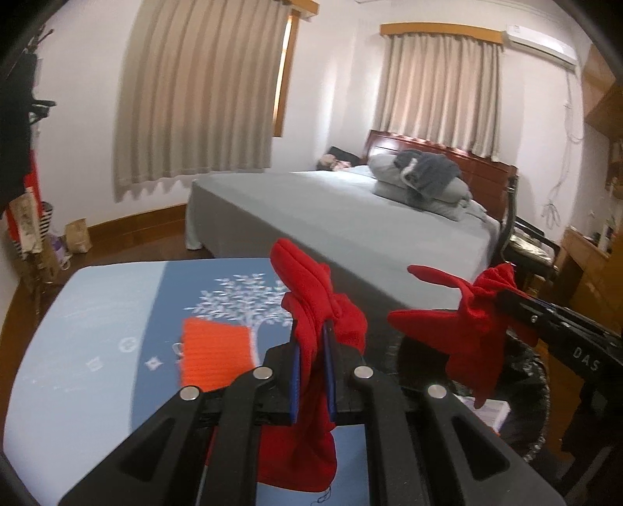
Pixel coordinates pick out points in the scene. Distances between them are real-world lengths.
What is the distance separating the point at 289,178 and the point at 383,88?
71.86 inches

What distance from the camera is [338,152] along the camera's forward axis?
2791 mm

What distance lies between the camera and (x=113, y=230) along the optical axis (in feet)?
4.902

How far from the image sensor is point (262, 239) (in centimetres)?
97.2

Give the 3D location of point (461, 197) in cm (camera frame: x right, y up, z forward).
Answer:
(97.9, 44.4, 129.0)

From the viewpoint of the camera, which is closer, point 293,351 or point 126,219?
point 293,351

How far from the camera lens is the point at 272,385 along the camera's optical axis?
0.074 m

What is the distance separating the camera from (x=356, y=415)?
63mm

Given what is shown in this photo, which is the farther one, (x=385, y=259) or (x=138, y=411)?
(x=385, y=259)

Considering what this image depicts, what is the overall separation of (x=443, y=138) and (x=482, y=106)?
597mm

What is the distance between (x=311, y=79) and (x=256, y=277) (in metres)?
2.801

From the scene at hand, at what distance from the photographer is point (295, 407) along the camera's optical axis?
66mm

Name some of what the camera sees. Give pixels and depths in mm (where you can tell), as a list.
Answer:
- red glove [307,287]: 133 mm
- black chair [525,241]
- bin [533,385]
- orange knitted cloth [215,354]: 252 mm
- blue-clothed table [78,350]
- grey bed [350,218]: 1012 mm

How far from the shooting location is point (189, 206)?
4.980 ft

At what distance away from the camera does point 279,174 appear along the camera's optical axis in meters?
1.777

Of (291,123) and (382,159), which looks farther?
(291,123)

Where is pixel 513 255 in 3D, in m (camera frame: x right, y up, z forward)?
(1.313, 0.065, 1.143)

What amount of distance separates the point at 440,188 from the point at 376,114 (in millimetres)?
1678
